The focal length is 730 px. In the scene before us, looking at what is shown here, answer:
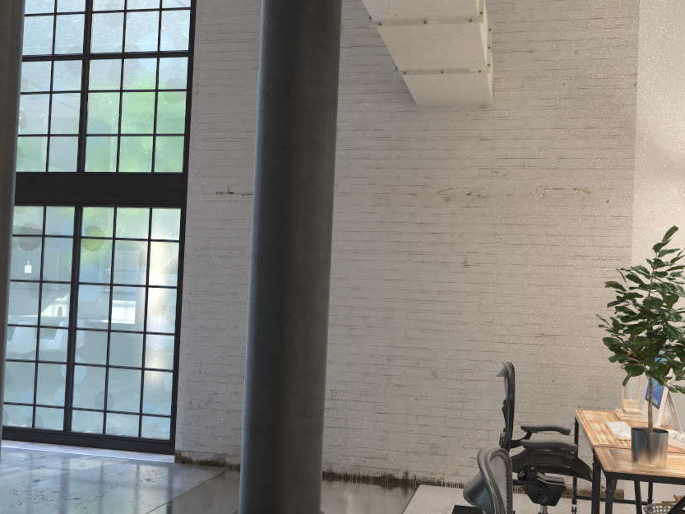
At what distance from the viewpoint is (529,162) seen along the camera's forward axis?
562cm

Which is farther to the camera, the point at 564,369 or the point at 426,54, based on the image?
the point at 564,369

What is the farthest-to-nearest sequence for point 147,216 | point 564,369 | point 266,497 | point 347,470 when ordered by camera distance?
point 147,216 → point 347,470 → point 564,369 → point 266,497

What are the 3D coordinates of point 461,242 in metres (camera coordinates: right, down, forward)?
(0.94, -0.12, 5.71)

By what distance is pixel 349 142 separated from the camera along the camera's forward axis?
599 cm

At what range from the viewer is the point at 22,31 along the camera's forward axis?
6.31ft

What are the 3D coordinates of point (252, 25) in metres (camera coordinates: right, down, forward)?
(-0.76, -1.96, 6.26)

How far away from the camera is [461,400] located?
18.5ft

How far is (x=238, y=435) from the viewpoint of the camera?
6.05m

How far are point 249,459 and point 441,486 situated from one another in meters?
1.79

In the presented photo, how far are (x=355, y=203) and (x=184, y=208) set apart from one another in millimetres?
1647

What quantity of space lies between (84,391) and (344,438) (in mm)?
2580

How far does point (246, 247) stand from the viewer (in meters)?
6.14

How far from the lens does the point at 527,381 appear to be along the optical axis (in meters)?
5.51

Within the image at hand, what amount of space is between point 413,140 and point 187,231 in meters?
2.07

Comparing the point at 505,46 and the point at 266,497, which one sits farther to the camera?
the point at 505,46

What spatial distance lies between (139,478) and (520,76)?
4.27m

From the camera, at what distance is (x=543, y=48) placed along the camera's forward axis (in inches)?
223

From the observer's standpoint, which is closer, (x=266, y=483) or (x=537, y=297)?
(x=266, y=483)

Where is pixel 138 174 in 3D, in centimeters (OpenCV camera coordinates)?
(-185, -74, 672)

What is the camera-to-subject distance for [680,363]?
3119mm

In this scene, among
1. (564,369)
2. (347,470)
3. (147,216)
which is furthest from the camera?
(147,216)

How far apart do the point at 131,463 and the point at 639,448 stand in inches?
170
